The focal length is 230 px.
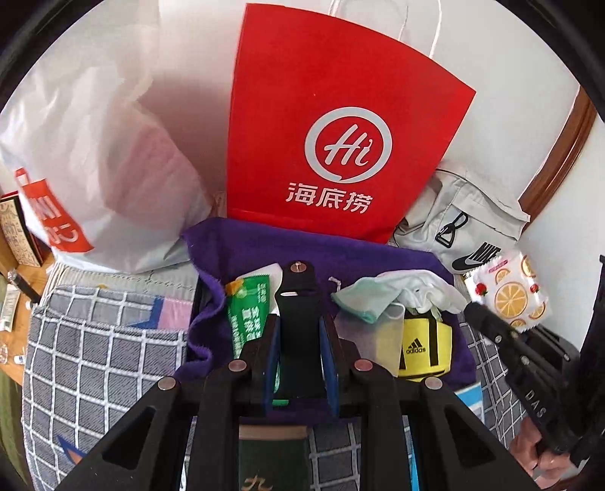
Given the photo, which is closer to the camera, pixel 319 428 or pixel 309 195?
pixel 319 428

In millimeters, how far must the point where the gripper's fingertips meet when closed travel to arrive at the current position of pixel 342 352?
46

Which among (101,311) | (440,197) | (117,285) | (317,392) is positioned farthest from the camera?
(440,197)

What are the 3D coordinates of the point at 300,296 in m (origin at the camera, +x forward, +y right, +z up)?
(0.128, 0.001, -0.019)

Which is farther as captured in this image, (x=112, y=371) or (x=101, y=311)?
(x=101, y=311)

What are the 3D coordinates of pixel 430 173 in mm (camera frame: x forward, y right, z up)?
(223, 152, 102)

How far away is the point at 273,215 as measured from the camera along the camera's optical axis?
26.8cm

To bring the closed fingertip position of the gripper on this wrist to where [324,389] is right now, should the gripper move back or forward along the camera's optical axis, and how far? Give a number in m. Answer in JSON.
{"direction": "back", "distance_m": 0.024}

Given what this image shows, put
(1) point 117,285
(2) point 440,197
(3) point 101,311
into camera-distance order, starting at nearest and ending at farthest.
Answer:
(3) point 101,311 → (1) point 117,285 → (2) point 440,197

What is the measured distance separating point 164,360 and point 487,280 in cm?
29.3

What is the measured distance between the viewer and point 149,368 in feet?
0.59

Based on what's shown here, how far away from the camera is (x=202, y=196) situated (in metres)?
0.24

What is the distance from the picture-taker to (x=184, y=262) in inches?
10.19

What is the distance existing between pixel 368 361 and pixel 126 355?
0.23 metres

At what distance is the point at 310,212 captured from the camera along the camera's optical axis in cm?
26.5

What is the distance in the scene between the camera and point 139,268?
0.21m

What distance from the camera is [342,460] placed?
0.554ft

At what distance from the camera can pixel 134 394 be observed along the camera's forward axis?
15.8 centimetres

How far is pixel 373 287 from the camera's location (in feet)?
0.83

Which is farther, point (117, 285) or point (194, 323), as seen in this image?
point (117, 285)

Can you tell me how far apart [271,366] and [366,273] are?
24.7 cm

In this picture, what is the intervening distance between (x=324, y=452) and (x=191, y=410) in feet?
0.60

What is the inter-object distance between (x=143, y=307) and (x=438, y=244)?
1.346ft

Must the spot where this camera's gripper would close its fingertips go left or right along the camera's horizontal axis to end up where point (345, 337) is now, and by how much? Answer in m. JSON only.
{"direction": "right", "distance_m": 0.051}

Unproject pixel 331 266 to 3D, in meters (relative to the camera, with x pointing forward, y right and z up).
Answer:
(0.298, 0.043, -0.005)

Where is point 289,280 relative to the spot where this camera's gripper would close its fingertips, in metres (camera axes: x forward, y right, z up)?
(0.010, -0.005, 0.024)

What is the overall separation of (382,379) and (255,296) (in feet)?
0.53
